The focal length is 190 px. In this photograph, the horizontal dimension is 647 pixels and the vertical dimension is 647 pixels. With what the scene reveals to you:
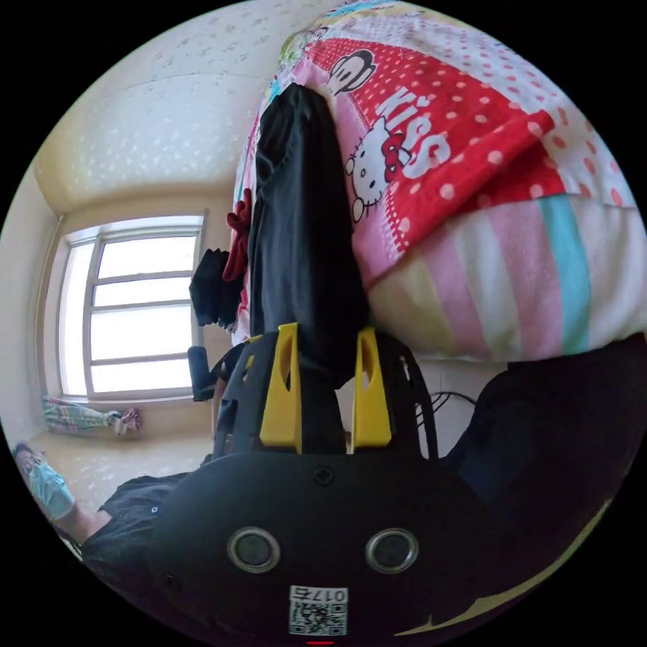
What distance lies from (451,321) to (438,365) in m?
0.645

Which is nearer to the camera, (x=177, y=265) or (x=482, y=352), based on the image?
(x=482, y=352)

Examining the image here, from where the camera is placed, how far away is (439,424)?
23.65 inches

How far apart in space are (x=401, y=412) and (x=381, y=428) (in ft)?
0.037

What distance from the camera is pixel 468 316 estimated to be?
0.082 metres

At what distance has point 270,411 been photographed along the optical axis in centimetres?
6.8

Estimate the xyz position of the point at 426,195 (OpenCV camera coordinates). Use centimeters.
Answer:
(4.6, -6.2, 6.6)

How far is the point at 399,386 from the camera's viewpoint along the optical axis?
7.7 cm

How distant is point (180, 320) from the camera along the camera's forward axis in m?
1.401

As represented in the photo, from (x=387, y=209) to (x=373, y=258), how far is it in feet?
0.105

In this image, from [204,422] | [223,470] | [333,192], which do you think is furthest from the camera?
[204,422]

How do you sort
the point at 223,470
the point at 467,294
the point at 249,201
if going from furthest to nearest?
the point at 249,201 > the point at 467,294 > the point at 223,470

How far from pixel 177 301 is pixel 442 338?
1904 millimetres

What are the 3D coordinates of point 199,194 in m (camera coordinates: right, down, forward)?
(-1.231, -1.340, 1.318)

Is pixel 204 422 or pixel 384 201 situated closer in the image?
pixel 384 201

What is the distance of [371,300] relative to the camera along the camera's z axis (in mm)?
130

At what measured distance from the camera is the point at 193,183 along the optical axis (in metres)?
1.166

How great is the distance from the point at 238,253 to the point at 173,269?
148.1 cm

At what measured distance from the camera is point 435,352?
0.118 metres

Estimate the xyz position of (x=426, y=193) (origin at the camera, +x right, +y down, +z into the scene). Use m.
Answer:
(0.047, -0.063, 0.065)

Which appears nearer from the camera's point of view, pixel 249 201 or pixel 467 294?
pixel 467 294

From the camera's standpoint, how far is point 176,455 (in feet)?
2.871

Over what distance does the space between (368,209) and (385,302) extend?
6.5 cm
